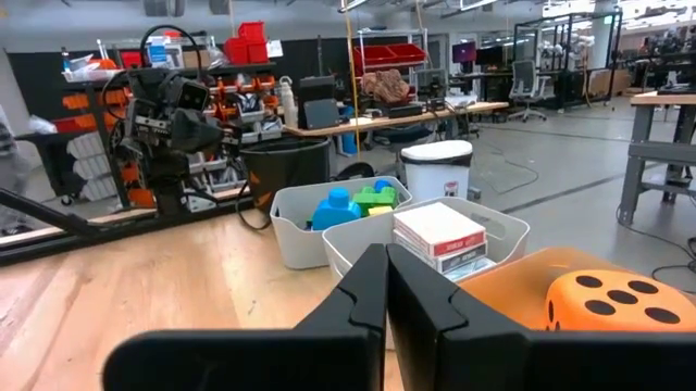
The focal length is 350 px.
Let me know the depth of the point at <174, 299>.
43.3 centimetres

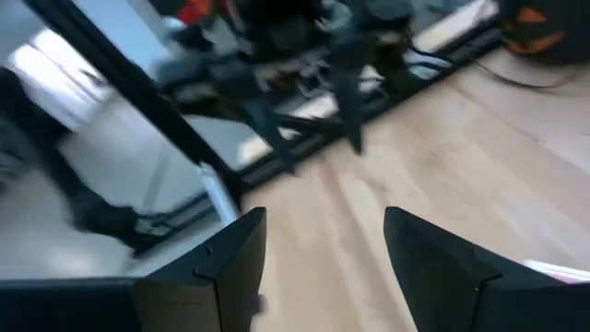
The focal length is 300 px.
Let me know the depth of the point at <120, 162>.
390.0 centimetres

